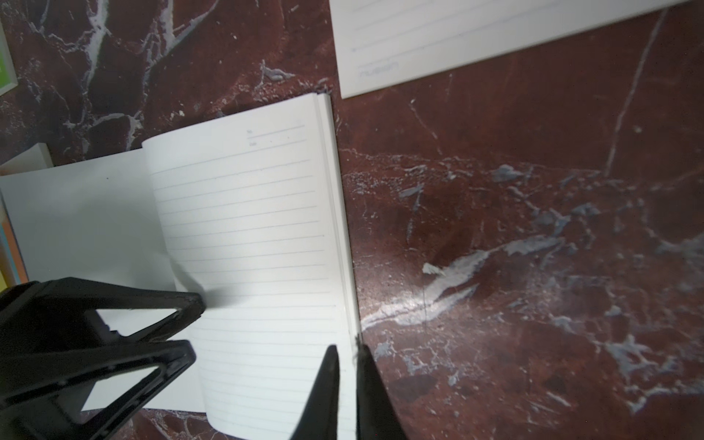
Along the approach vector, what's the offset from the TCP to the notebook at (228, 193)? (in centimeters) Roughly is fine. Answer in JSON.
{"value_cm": 9}

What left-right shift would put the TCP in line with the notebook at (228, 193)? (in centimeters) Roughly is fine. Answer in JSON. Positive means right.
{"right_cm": -8}

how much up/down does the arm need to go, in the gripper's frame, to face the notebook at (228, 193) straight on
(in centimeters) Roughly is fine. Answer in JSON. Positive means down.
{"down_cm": -3}

